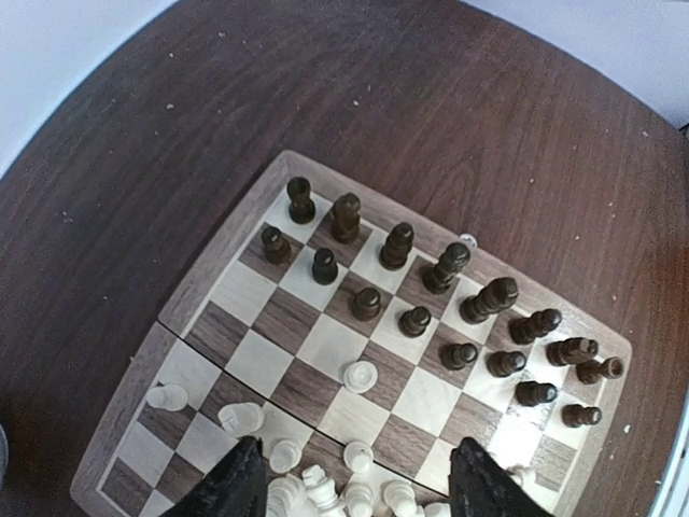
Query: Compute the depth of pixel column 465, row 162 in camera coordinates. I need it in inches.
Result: Roughly 11 in from the viewpoint.
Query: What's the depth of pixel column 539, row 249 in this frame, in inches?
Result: Estimated at 10 in.
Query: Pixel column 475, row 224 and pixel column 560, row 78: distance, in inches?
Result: Around 9 in.
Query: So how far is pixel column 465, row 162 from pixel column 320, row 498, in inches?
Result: It's about 10 in.
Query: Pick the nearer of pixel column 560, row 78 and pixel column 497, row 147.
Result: Pixel column 497, row 147 is nearer the lens.
